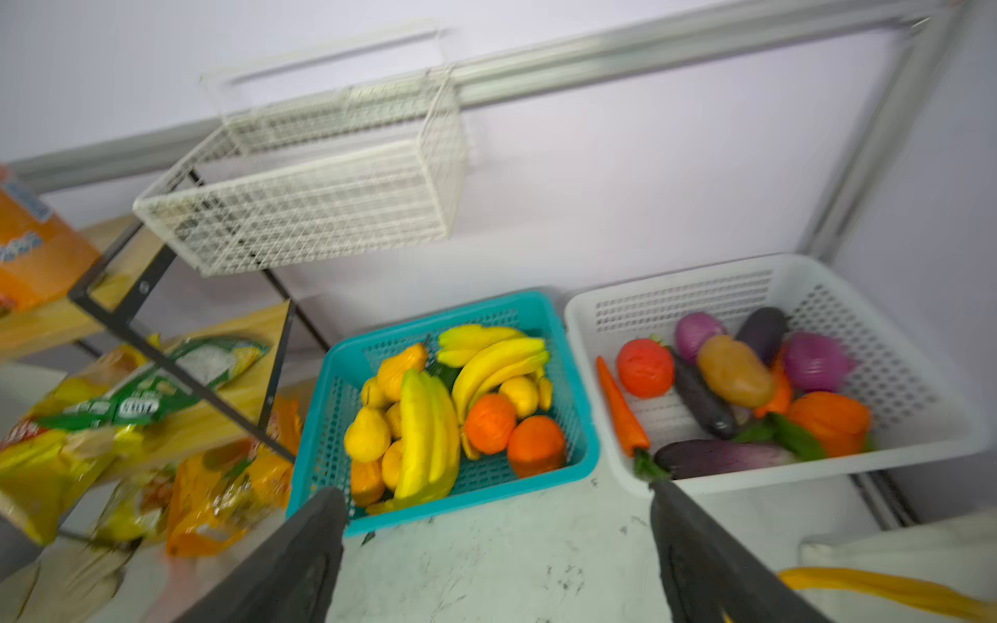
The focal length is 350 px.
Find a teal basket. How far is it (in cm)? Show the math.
Pixel: (327, 465)
Opposite edges: (300, 449), (580, 378)
Size in the image = √((580 - 300)² + (449 - 378)²) = 289 px
Physical size ≈ 35.6 cm
Distance = focal length · physical size / size in the image = 350 · 35.6 / 289 = 43.1 cm
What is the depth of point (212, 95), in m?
0.393
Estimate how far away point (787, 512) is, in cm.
38.7
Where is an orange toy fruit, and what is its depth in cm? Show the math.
Pixel: (538, 448)
Opposite edges: (508, 452), (564, 437)
Size in the image = √((564 - 508)² + (452 - 437)²) = 58 px
Physical size ≈ 7.0 cm
Distance = focal length · physical size / size in the image = 350 · 7.0 / 58 = 42.2 cm
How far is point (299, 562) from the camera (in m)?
0.075
